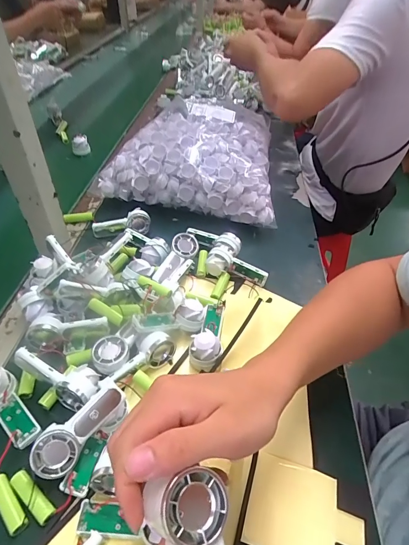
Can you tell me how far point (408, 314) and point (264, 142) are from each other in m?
0.423

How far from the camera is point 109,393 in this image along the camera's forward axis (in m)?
0.323

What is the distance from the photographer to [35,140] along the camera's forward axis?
0.415m

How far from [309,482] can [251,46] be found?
73.6 centimetres

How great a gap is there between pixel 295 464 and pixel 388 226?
1.776m

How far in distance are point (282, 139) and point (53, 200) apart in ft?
1.940

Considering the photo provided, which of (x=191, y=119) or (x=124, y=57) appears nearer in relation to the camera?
(x=191, y=119)

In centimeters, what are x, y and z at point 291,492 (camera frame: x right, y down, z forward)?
(8.1, 20.5, 31.8)

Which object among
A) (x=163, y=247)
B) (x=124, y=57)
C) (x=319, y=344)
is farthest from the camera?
(x=124, y=57)

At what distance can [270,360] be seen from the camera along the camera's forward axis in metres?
0.278

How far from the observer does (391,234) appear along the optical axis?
1823 mm

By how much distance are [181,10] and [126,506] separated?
2365 mm

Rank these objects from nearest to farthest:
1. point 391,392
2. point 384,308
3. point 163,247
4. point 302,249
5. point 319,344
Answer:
point 319,344, point 384,308, point 163,247, point 302,249, point 391,392

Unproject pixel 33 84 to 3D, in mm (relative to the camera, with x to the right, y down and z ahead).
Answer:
(-490, -541, 978)

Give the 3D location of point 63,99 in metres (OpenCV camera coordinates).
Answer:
(-0.527, -0.644, 1.270)

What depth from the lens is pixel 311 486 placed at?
322 millimetres

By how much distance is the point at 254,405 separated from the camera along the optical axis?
0.225 meters

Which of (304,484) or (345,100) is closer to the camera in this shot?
(304,484)

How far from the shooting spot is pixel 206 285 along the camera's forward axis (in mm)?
503

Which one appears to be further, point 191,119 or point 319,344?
point 191,119

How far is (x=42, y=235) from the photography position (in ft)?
1.575

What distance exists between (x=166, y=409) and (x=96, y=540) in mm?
147

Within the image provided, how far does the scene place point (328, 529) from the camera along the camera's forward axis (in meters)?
0.296
